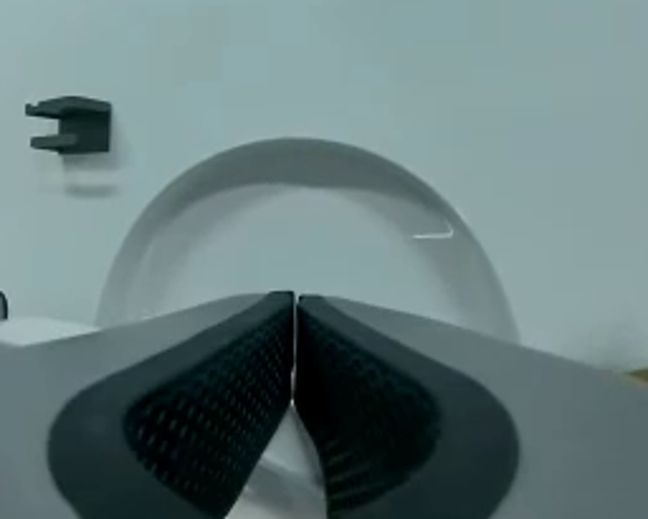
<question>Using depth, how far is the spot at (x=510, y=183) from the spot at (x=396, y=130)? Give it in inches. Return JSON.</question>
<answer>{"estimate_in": 6.4}</answer>
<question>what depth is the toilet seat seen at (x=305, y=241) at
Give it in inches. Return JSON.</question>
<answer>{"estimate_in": 12.4}</answer>
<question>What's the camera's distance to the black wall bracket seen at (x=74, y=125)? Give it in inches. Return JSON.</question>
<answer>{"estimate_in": 24.1}</answer>
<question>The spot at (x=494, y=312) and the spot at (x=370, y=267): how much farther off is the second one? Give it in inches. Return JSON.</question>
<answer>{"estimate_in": 1.7}</answer>
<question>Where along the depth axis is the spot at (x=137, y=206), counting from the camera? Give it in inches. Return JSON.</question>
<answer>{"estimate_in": 25.3}</answer>
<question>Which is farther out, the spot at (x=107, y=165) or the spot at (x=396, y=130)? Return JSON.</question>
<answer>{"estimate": "spot at (x=107, y=165)"}</answer>
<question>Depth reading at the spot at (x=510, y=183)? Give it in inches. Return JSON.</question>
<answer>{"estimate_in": 17.9}</answer>
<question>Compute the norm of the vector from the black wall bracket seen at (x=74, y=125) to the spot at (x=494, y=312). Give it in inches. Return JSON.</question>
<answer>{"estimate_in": 29.1}</answer>
